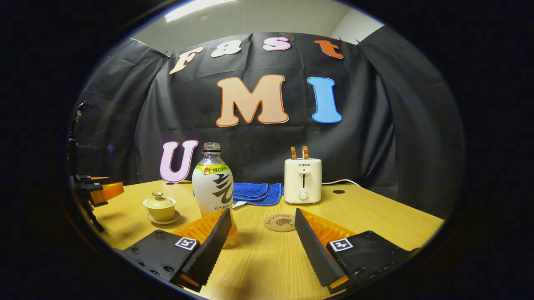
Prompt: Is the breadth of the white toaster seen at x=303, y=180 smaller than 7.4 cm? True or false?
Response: False.

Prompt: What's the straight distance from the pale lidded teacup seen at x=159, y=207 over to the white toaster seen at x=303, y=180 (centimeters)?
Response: 41.3

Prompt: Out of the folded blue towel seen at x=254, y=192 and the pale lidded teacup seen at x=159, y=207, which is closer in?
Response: pale lidded teacup

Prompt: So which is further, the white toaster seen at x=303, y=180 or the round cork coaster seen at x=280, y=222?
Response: white toaster

